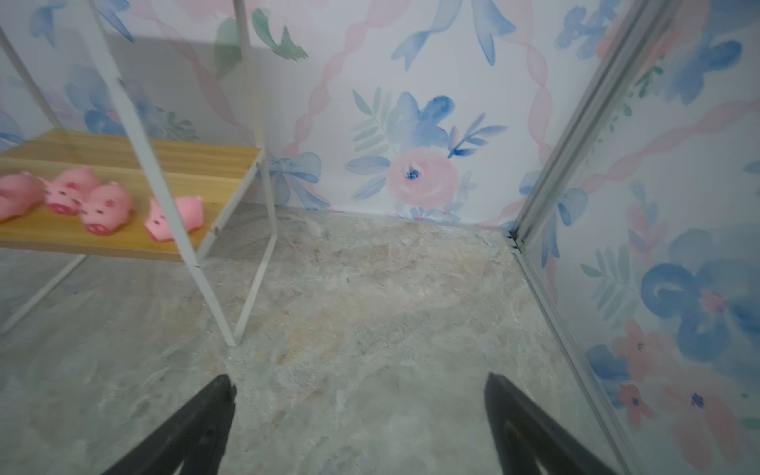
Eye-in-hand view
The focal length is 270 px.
the small pink pig at (107,208) less than 560 millimeters from the end effector fingertips
a: Yes b: No
Answer:
a
